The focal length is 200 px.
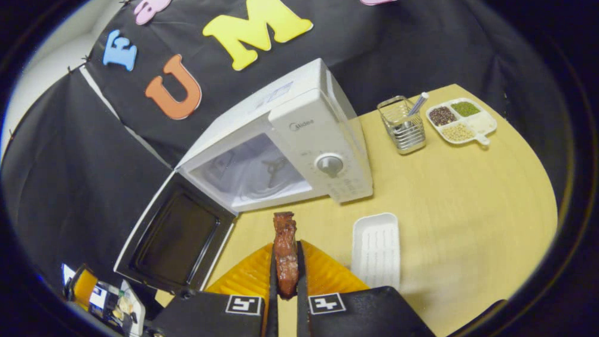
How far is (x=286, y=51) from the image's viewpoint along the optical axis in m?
0.560

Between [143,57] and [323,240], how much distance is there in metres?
1.128

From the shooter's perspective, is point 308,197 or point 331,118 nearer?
point 331,118

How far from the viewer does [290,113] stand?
246 mm

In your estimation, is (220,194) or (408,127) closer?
(408,127)

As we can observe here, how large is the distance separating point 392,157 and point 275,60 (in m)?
0.538

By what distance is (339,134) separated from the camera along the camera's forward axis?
26.2cm

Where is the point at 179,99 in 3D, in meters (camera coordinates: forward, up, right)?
(0.715, 0.372, -0.555)

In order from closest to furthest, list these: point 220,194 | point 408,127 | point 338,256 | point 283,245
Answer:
1. point 283,245
2. point 338,256
3. point 408,127
4. point 220,194

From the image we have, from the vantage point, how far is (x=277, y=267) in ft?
0.301

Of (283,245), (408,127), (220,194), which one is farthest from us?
(220,194)

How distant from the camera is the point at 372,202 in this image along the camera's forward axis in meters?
0.369

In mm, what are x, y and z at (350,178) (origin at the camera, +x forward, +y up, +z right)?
(326, -20, 89)

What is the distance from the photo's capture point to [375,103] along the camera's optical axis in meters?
0.640

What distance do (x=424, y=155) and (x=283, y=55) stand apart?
1.887ft

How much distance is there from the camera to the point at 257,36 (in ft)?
1.718

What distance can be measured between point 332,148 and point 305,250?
195mm

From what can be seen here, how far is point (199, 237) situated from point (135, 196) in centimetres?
71.0

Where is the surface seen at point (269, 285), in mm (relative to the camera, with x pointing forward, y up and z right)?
(77, -65, -13)

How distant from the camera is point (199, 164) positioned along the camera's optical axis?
0.381 meters

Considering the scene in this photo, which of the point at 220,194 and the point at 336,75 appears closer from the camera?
the point at 220,194

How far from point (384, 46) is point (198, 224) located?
845mm

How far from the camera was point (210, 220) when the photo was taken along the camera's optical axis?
0.452m
